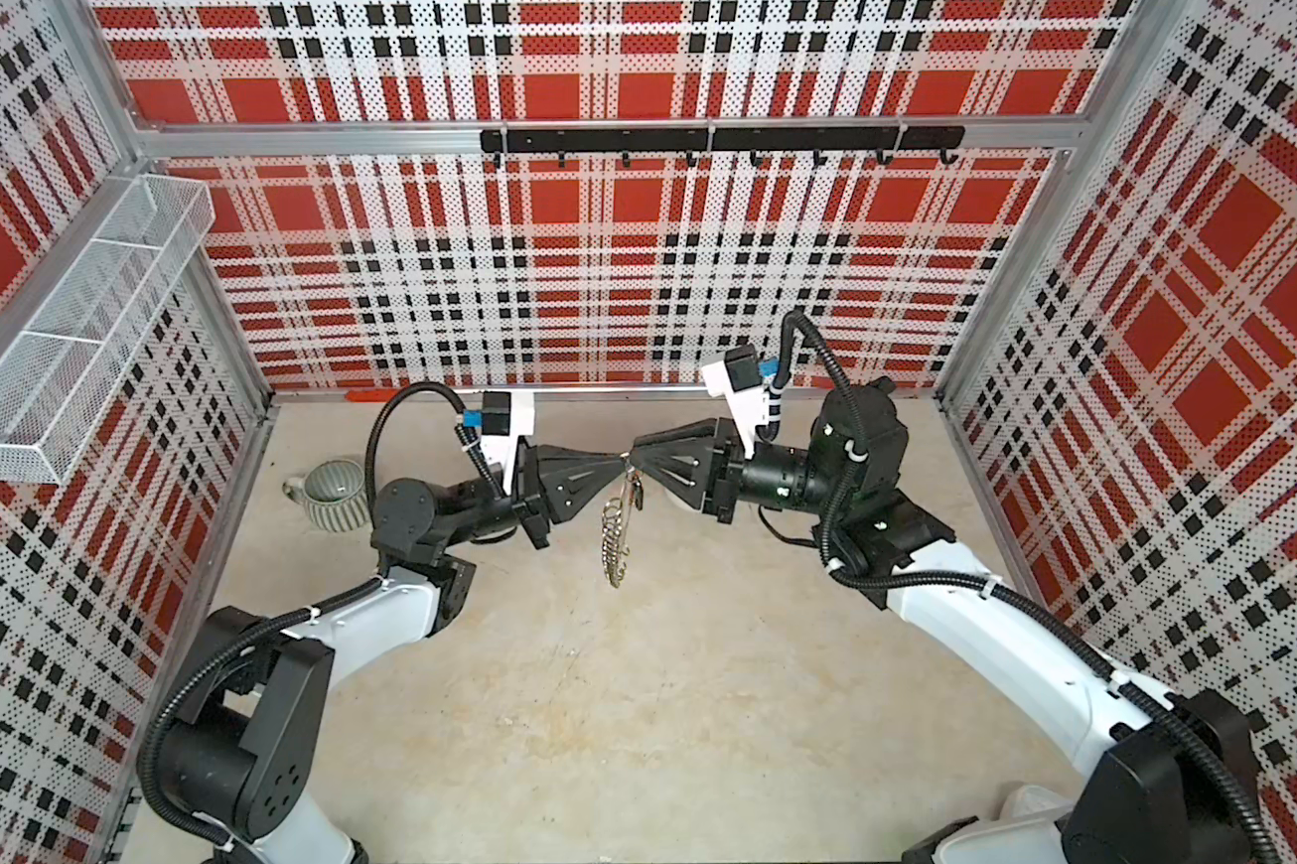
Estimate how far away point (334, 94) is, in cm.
90.2
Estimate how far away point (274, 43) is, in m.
0.853
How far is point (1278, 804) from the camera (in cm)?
69.4
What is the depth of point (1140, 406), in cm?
86.0
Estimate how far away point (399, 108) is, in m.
0.915
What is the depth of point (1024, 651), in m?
0.483
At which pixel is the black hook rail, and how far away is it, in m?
(625, 144), 0.910 m
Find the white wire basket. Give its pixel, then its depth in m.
(158, 229), 0.919 m
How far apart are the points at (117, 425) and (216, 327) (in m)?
0.267
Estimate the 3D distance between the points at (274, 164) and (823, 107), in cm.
71.8
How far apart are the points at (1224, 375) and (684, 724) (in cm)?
68.7
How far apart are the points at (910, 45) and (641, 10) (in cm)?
32.2
